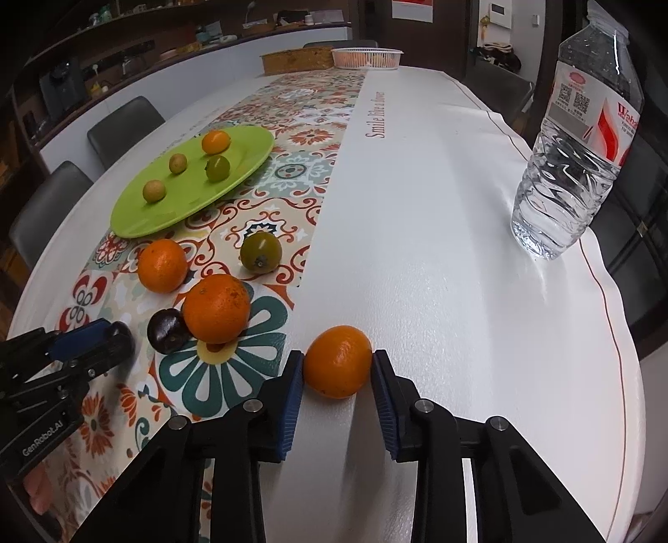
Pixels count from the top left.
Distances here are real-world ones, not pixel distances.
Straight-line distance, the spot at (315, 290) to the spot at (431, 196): 13.3 centimetres.
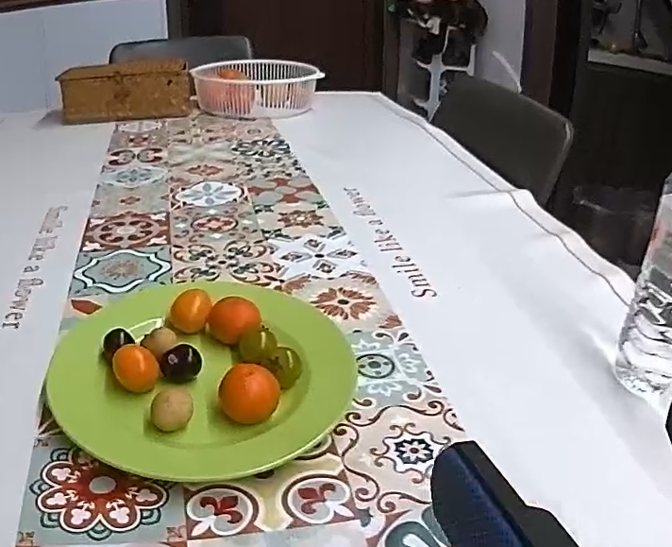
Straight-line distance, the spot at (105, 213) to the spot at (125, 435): 39.5 centimetres.
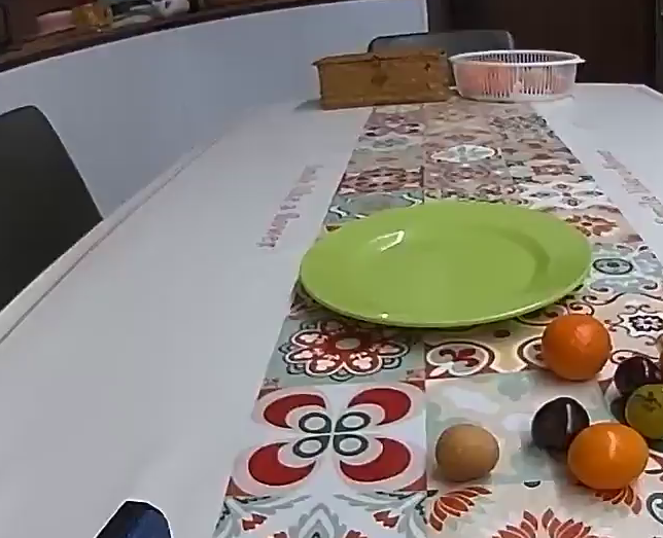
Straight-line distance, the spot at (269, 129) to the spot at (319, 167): 34.7 centimetres.
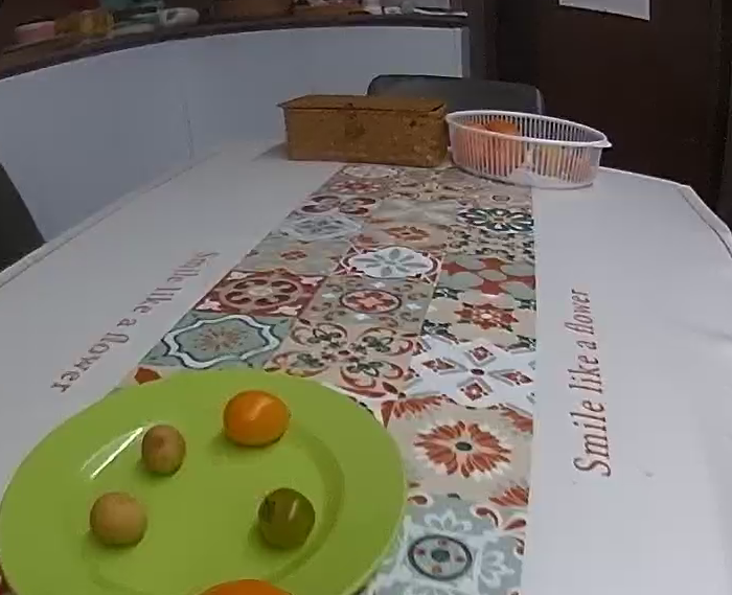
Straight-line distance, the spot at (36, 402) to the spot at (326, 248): 34.8 centimetres.
